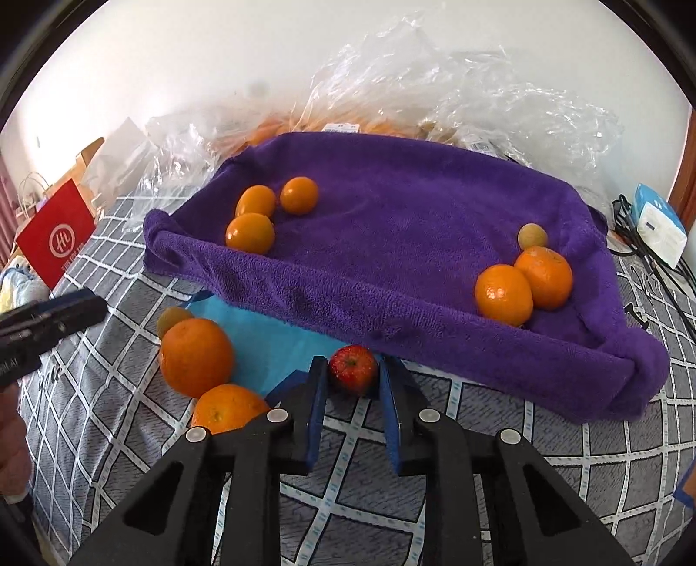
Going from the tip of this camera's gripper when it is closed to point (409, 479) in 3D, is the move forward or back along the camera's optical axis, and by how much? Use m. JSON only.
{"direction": "back", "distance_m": 0.035}

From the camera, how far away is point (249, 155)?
0.733 feet

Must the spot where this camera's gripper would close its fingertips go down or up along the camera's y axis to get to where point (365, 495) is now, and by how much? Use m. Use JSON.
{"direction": "down", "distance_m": 0.048}

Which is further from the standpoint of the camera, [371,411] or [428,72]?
[428,72]

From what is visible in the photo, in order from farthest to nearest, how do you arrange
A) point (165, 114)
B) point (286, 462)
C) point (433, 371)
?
point (165, 114) > point (433, 371) > point (286, 462)

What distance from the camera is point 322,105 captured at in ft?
0.986

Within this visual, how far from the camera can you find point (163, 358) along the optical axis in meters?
0.104

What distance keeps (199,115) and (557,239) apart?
0.482 meters

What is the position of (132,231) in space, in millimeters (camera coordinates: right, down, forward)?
(-273, -81, 242)

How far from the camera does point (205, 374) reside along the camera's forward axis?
10.7 cm

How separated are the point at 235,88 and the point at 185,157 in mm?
211

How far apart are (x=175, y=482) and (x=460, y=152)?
30.2cm

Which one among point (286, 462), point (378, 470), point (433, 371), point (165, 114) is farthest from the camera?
point (165, 114)

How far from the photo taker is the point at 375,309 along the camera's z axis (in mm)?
116

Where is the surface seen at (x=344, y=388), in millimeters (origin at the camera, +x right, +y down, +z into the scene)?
(-4, 40, 113)

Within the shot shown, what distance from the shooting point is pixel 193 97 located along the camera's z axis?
36.7 centimetres

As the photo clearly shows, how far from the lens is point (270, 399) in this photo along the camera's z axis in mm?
123

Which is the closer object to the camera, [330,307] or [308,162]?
[330,307]

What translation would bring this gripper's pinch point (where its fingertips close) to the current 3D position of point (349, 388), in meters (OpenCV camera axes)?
(-0.002, 0.003, -0.017)

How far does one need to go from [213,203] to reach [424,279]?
0.617 feet

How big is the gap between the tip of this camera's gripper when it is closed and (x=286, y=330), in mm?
45

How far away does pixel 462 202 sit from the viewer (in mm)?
212

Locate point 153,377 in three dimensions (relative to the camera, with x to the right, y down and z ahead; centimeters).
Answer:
(-12.3, 5.0, 12.7)

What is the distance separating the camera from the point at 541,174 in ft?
0.642

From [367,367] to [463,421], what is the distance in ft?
0.176

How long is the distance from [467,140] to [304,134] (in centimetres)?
18.5

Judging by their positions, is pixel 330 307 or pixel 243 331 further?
pixel 243 331
